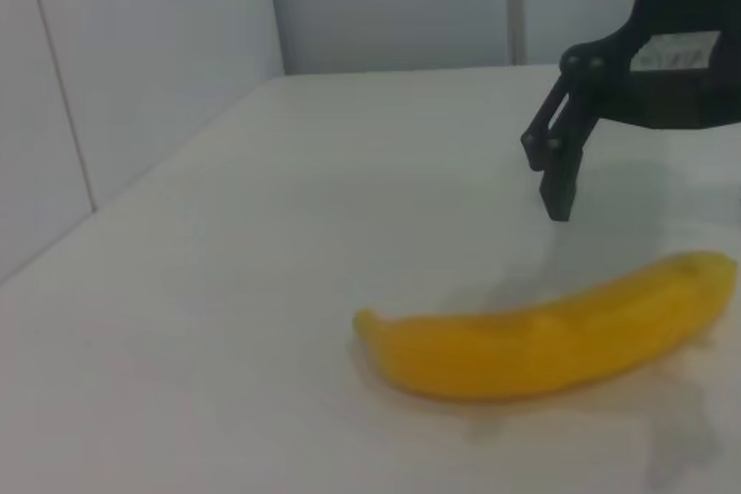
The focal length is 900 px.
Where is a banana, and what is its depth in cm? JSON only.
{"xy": [593, 334], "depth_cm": 40.5}
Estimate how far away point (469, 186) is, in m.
0.628
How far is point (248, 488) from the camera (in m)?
0.380
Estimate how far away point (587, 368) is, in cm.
40.1
